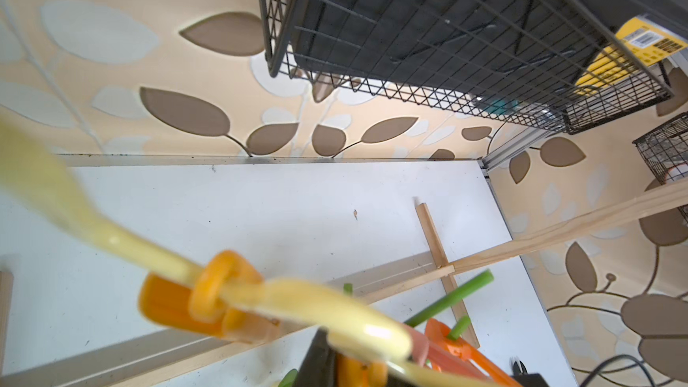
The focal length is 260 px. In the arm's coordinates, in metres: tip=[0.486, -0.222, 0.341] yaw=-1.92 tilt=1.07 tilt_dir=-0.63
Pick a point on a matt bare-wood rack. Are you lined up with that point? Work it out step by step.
Matt bare-wood rack: pixel (575, 230)
Spot straight below the gripper: (246, 355)
Error right in the image ≈ 0.352 m
Error up in the image ≈ 0.131 m
Image right, in the arm's axes = (cos(yaw), sin(yaw)) = (cos(-1.92), sin(-1.92)) = (-0.342, -0.940)
Image up, in the arm's axes = (-sin(yaw), cos(yaw)) = (0.940, -0.342)
Move = error right × image right + error up × image up = 0.352 × (-0.342, -0.940) + 0.131 × (0.940, -0.342) = (0.003, -0.376) m
Goal = tip + move = (0.486, -0.222) + (0.003, -0.376) = (0.489, -0.598) m
Distance to move = √(0.003² + (-0.376)²) = 0.376 m
Lined up (within 0.02 m)? 0.376 ≥ 0.02, so no
